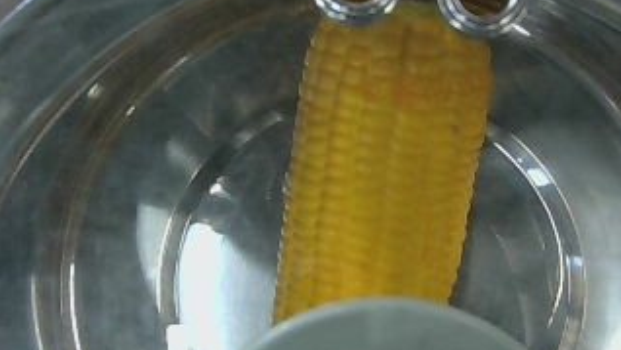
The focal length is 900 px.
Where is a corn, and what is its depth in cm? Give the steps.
Position in the image: (393, 90)
Edge pixels: (293, 154), (473, 179)
Apparent size = √((473 - 293)² + (179 - 154)²) = 182 px
True size ≈ 4.8 cm
Depth = focal length × true size / apparent size = 900 × 4.8 / 182 = 23.7 cm
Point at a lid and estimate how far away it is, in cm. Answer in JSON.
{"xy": [32, 253], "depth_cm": 22.8}
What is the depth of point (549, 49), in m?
0.237
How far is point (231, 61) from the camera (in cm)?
23.6
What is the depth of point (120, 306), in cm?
27.0
